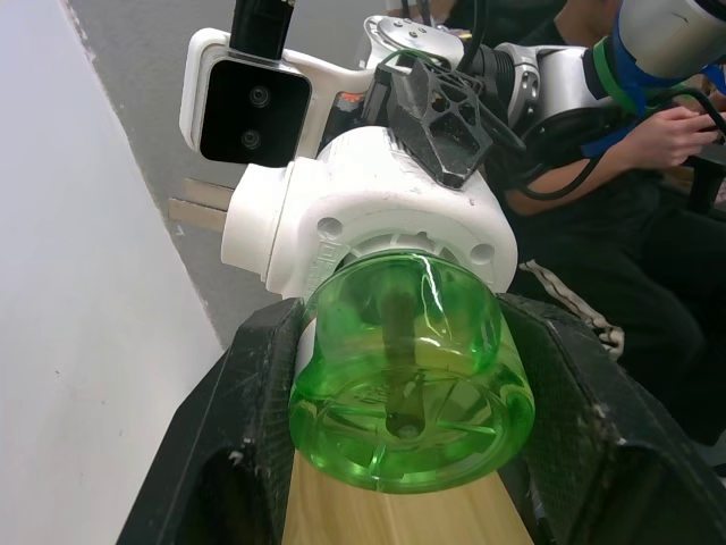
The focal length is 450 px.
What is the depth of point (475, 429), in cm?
7.8
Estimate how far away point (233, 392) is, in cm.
6.5
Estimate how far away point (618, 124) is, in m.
0.300
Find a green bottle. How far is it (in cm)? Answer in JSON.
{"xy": [412, 402], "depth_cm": 7.6}
